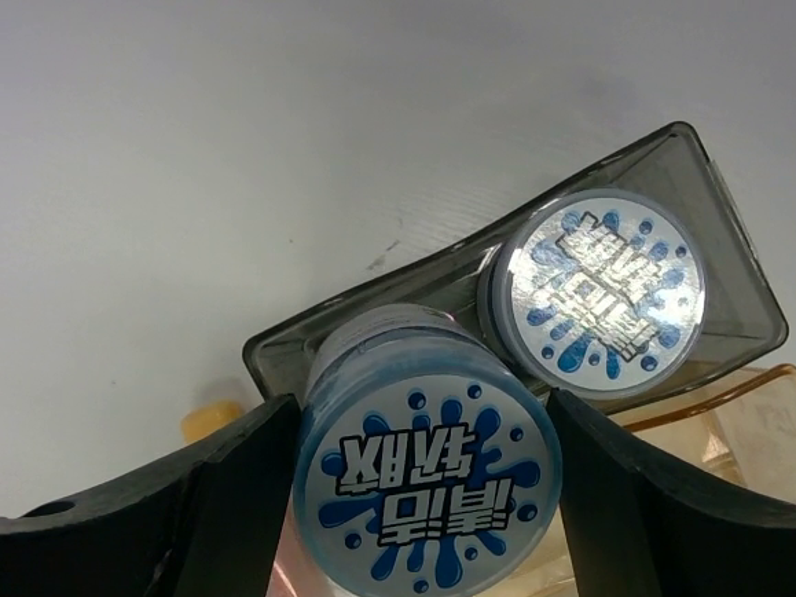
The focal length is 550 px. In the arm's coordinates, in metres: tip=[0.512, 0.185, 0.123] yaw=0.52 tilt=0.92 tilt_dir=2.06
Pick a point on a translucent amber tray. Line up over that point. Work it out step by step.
Translucent amber tray: at (752, 427)
Going straight down, the gripper lands at: (423, 404)
Gap right in the image ≈ 0.129 m
Gap up in the image ≈ -0.015 m
Image right, in the arm's axes = (cos(yaw), sin(yaw)) = (cos(0.52), sin(0.52)) = (0.868, 0.497)
Image up, in the arm's axes = (-sin(yaw), cos(yaw)) = (-0.497, 0.868)
Move = gap right · image right + gap up · image up = 0.129 · (0.868, 0.497) + (-0.015) · (-0.497, 0.868) = (0.119, 0.051) m
New position = tip + move = (0.512, 0.185) + (0.119, 0.051) = (0.631, 0.236) m
Length of the move = √(0.119² + 0.051²) = 0.129 m
Lined up already (within 0.02 m)? 0.129 ≥ 0.02, so no
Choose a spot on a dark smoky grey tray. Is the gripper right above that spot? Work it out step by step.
Dark smoky grey tray: at (667, 165)
Going straight down, the gripper lands at: (423, 404)
Gap right in the image ≈ 0.077 m
Gap up in the image ≈ 0.071 m
Image right, in the arm's axes = (cos(yaw), sin(yaw)) = (cos(0.52), sin(0.52)) = (0.868, 0.497)
Image up, in the arm's axes = (-sin(yaw), cos(yaw)) = (-0.497, 0.868)
Move = gap right · image right + gap up · image up = 0.077 · (0.868, 0.497) + 0.071 · (-0.497, 0.868) = (0.032, 0.100) m
New position = tip + move = (0.512, 0.185) + (0.032, 0.100) = (0.544, 0.285) m
Length of the move = √(0.032² + 0.100²) = 0.105 m
Lined up (within 0.02 m)? 0.105 ≥ 0.02, so no
